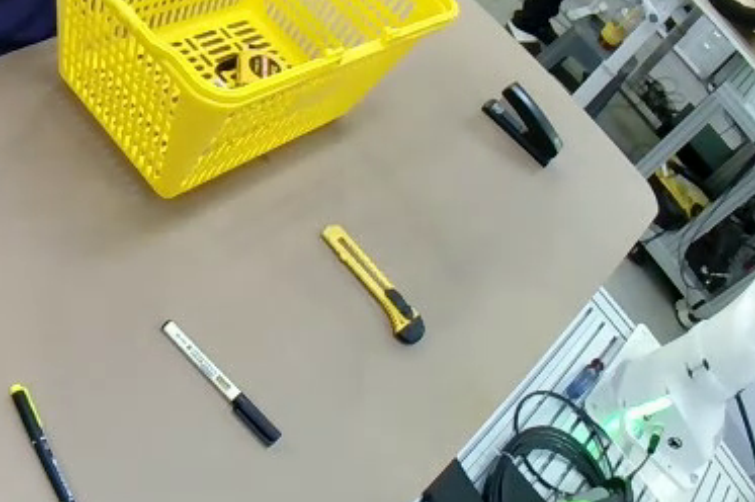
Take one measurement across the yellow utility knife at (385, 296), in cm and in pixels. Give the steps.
Real size ≈ 14.5 cm
Opposite edges: (333, 225), (418, 341)
Apparent size = sqrt((418 - 333)^2 + (341 - 225)^2) = 144 px
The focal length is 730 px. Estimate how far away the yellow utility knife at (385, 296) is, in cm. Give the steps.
Depth = focal length * real size / apparent size = 730 * 14.5 / 144 = 73.5 cm
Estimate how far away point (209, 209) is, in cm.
70.1
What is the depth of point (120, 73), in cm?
59.6
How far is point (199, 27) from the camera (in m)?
0.808
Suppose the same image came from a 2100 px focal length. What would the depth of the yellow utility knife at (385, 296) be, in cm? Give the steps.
Depth = focal length * real size / apparent size = 2100 * 14.5 / 144 = 211.5 cm
